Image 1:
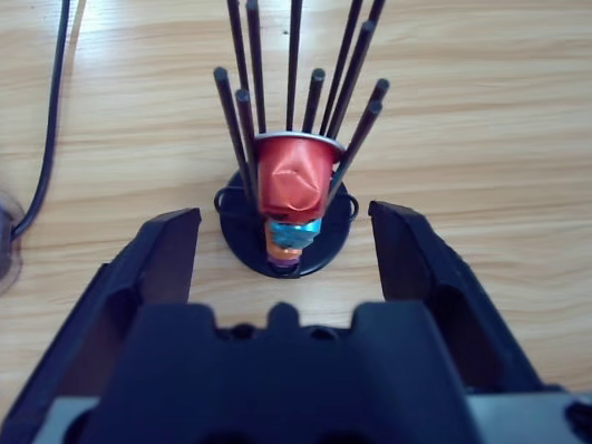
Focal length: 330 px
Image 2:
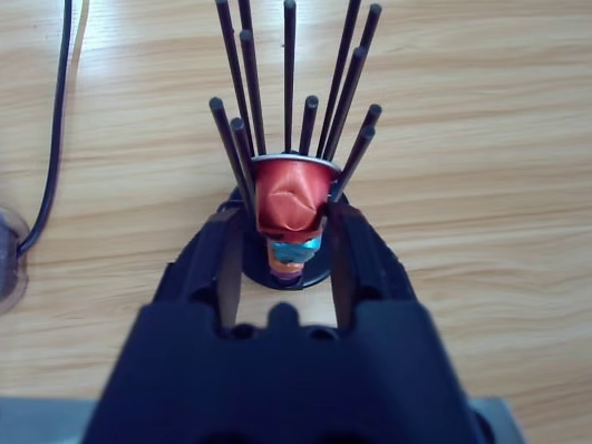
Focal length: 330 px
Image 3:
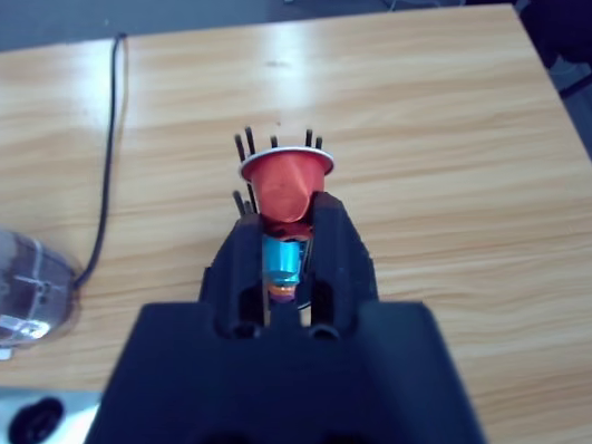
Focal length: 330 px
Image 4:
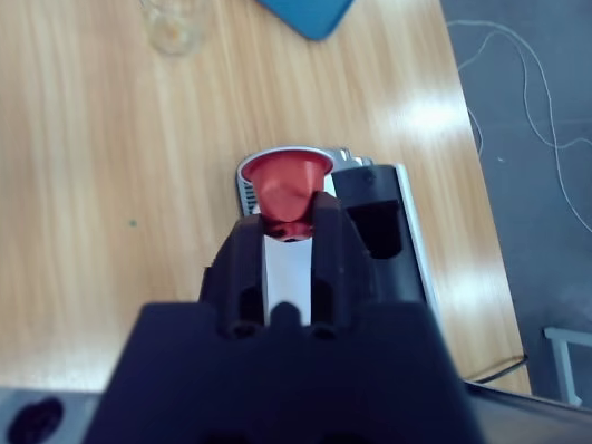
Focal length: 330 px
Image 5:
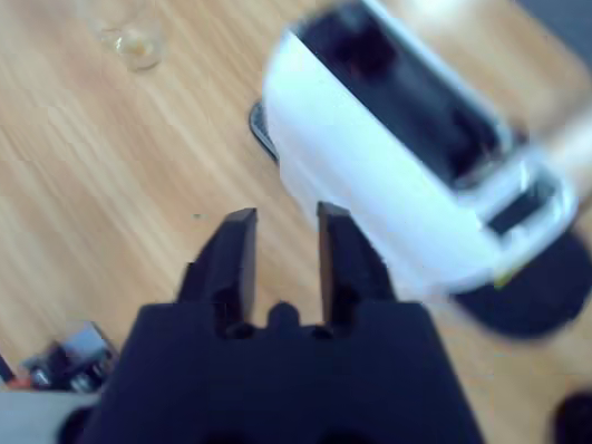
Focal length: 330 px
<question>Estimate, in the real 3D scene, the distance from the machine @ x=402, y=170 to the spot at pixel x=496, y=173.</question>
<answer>4.9 cm</answer>
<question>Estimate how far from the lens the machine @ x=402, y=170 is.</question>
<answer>19.4 cm</answer>
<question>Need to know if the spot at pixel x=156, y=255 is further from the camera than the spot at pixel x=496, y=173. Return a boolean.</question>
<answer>true</answer>
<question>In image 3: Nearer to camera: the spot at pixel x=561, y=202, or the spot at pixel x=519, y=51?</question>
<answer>the spot at pixel x=561, y=202</answer>
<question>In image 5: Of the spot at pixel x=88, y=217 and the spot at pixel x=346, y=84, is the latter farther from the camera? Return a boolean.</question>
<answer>false</answer>
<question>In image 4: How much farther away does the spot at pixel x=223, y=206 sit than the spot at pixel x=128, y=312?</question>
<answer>5.2 cm</answer>
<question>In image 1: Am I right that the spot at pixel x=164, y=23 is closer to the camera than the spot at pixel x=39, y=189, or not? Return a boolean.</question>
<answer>false</answer>
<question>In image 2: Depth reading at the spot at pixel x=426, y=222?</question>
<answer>29.2 cm</answer>
